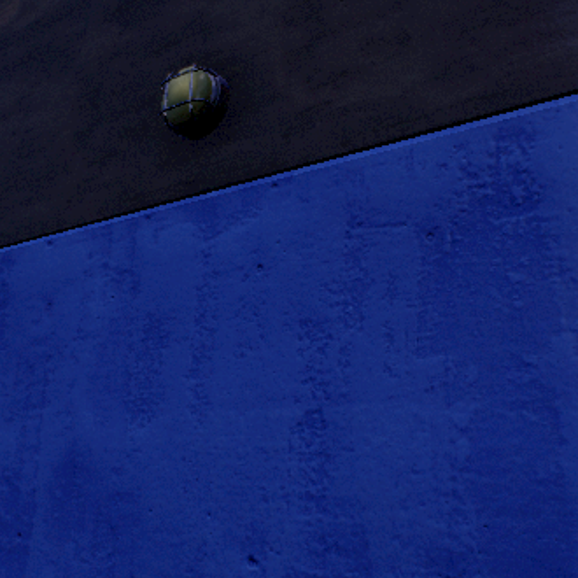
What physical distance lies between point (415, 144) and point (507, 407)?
1.37 m

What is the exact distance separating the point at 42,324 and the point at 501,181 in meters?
3.38

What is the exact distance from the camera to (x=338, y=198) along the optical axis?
301 cm

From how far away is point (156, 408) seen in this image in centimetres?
351

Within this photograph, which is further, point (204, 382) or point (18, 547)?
point (18, 547)

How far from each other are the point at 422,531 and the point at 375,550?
252 mm

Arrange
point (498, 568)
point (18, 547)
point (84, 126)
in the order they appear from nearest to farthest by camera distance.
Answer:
point (498, 568) < point (18, 547) < point (84, 126)

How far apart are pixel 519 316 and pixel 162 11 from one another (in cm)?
353

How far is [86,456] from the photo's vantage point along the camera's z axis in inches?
149

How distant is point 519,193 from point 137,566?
2.87 m

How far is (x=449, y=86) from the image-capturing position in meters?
2.73

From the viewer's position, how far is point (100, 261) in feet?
13.5

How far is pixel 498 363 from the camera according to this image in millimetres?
2329

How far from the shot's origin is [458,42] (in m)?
2.75

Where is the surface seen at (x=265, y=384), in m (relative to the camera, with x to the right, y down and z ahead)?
(-0.10, 0.50, 3.06)

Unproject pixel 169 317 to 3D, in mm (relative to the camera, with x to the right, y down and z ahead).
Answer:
(-702, 170, 3604)

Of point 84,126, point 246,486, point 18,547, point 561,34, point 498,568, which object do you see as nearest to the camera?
point 498,568

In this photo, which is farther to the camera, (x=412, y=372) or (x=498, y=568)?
(x=412, y=372)

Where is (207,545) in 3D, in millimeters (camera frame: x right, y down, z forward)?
(-398, 1337, 3087)

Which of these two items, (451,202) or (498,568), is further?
(451,202)

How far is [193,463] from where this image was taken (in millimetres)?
3256

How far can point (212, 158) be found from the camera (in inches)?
144

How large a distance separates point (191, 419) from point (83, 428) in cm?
93
